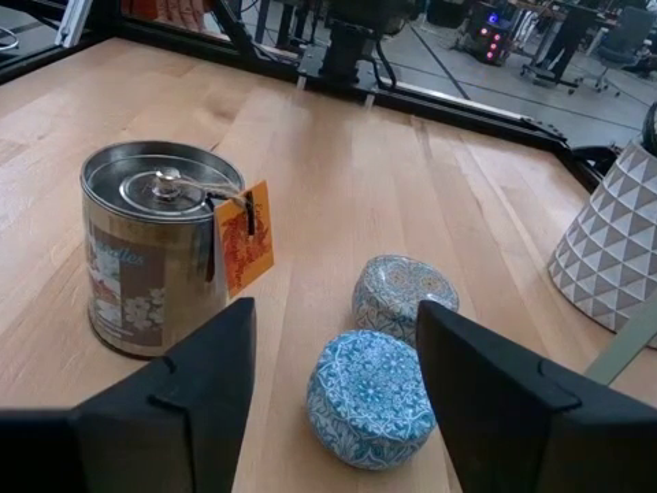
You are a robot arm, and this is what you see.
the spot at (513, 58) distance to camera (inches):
204.0
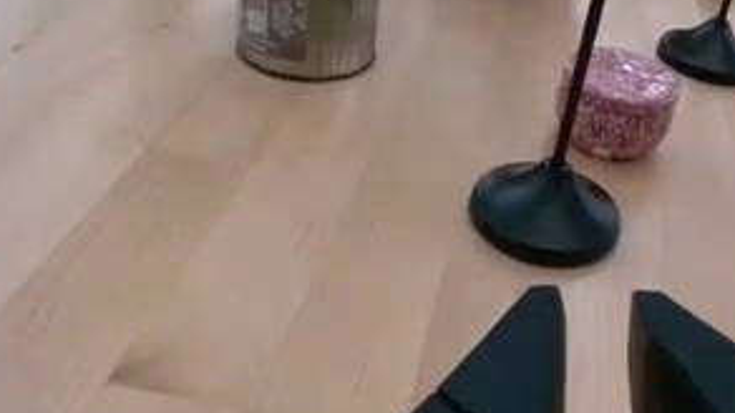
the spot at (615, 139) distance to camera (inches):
15.7
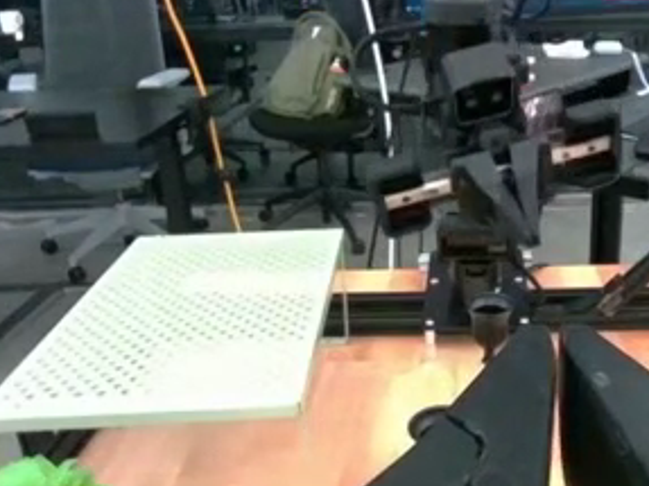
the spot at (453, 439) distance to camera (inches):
2.7
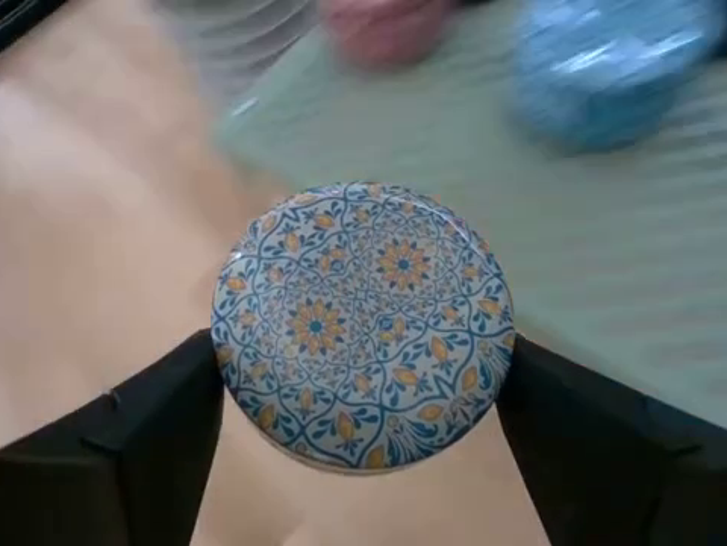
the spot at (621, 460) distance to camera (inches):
2.8
